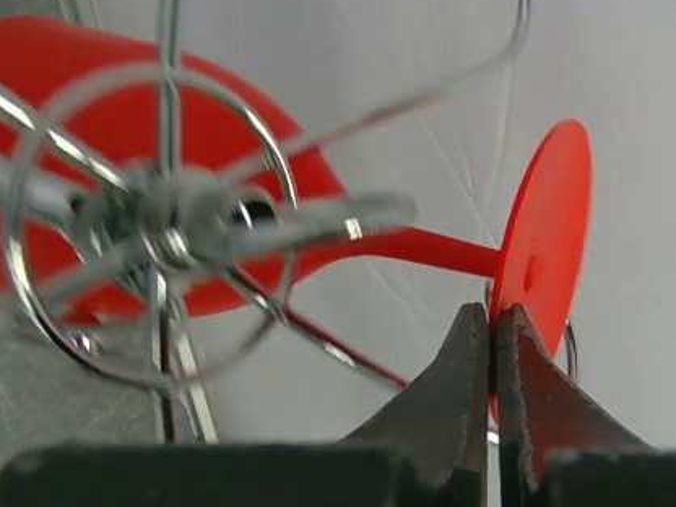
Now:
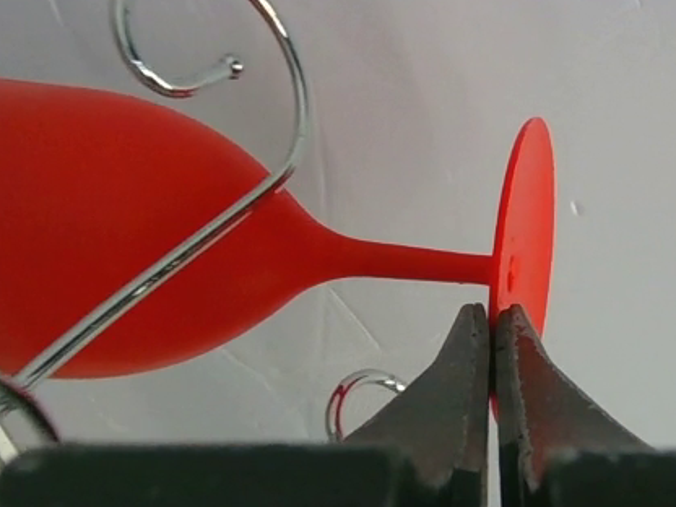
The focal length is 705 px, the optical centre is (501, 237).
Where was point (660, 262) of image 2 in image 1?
out of view
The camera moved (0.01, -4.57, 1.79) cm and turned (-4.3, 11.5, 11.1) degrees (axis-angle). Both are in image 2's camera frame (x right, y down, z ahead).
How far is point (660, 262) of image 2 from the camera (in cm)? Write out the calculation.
Same point in image 1: out of view, so can't triangulate
Estimated depth: about 28.5 cm
